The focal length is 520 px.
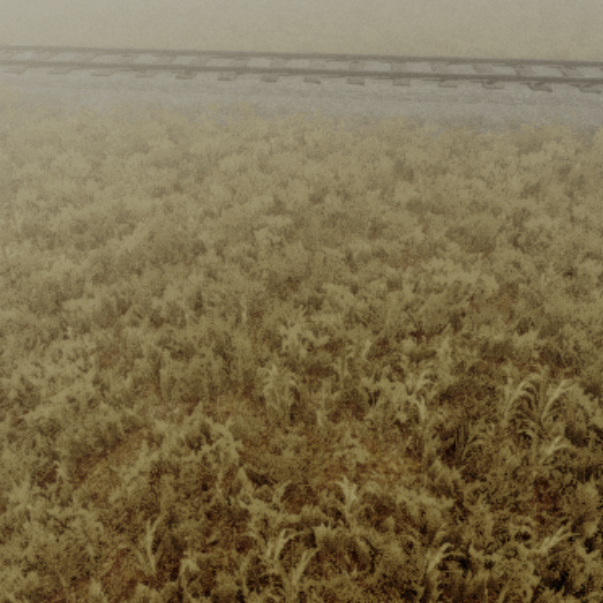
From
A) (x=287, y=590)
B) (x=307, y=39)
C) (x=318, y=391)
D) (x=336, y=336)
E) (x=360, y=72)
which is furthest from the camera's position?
(x=307, y=39)

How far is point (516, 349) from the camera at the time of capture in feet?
20.2

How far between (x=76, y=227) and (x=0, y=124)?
459cm

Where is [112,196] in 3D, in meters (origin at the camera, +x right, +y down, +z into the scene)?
(-3.29, -1.85, 8.77)

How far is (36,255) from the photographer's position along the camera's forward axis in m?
6.63

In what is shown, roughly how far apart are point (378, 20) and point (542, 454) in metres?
19.1

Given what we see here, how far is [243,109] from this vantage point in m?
11.4

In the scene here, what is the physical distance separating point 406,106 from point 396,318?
701 cm

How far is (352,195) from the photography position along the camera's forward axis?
8.63 meters

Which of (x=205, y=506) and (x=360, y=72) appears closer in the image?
(x=205, y=506)

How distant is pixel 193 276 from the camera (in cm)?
654

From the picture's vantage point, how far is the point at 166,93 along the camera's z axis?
12041 millimetres

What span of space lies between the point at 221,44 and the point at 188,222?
10.2 m

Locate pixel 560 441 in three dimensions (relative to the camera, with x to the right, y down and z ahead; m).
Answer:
(2.38, 1.25, 5.05)

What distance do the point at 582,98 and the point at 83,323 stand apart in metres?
11.4

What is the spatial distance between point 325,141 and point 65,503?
7.51 meters

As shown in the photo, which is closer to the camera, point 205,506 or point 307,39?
point 205,506

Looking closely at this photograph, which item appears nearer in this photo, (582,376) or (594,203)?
(582,376)

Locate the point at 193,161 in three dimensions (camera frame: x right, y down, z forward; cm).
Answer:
(-213, -280, 990)

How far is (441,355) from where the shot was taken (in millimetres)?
5609

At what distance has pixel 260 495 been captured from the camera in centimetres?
471

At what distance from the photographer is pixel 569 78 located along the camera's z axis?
38.8 ft

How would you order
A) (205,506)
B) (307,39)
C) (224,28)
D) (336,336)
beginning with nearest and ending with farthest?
(205,506)
(336,336)
(307,39)
(224,28)
